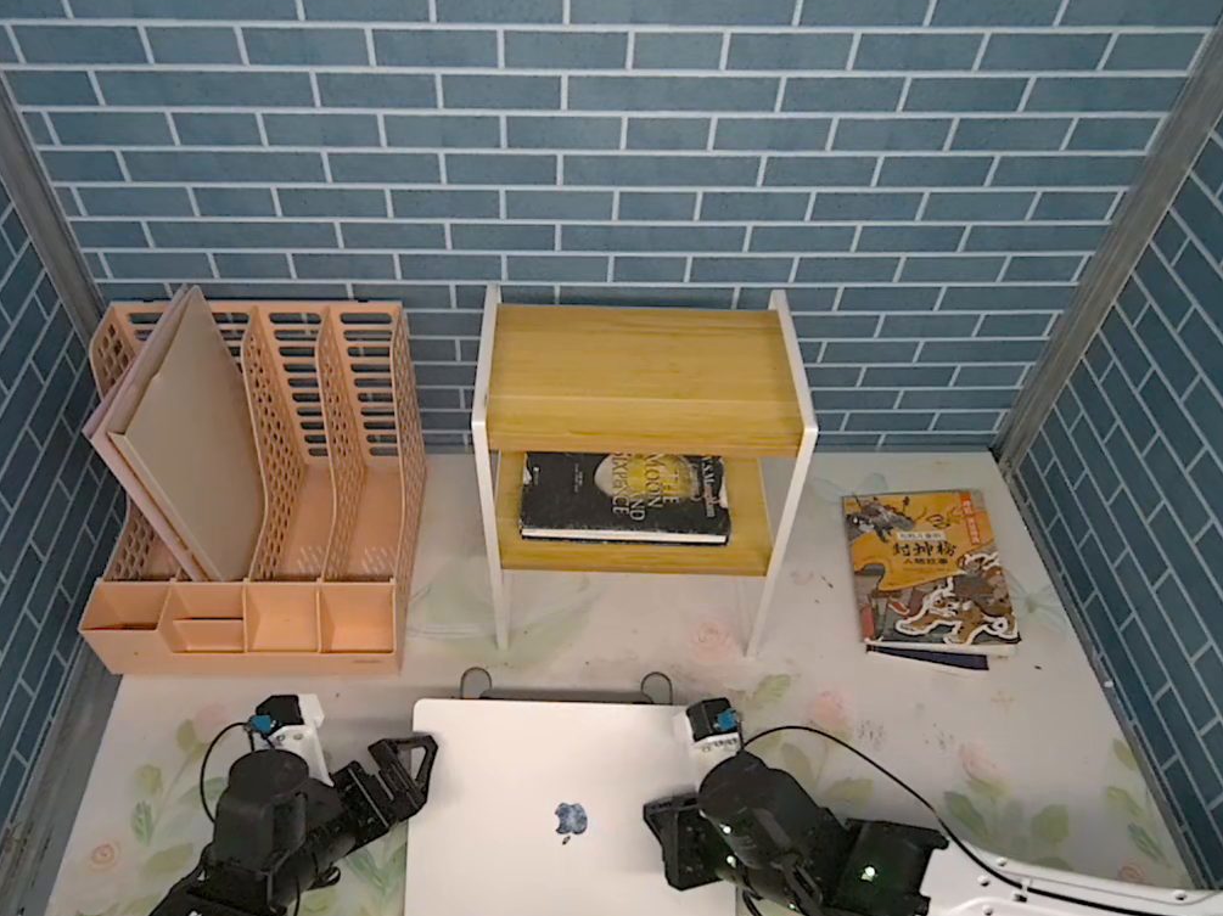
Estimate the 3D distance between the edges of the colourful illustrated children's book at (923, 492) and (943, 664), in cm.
23.7
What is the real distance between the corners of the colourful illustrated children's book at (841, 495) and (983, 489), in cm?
17.4
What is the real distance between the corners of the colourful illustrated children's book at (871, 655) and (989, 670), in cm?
13.1
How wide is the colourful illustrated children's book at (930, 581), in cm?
18.3
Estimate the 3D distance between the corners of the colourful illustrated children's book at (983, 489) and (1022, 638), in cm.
21.2
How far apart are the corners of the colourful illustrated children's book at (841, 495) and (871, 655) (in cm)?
23.5
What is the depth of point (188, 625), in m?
0.987
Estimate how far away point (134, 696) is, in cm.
99.7
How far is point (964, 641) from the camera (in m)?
1.012
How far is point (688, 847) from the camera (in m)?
0.723
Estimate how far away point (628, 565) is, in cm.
91.1
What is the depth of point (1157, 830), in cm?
90.6
